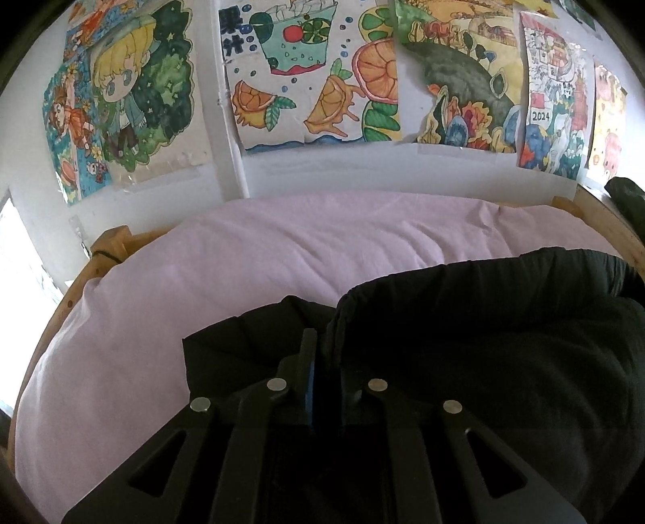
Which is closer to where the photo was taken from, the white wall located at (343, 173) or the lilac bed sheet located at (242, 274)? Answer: The lilac bed sheet is nearer the lens.
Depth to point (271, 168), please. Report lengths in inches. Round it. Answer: 16 in, roughly.
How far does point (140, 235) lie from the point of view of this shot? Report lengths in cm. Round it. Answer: That's 42 cm.
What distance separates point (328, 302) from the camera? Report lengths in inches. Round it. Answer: Close to 10 in.
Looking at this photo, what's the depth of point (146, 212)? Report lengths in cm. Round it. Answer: Close to 45 cm.
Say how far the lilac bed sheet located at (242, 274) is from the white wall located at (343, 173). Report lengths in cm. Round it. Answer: approx 26 cm
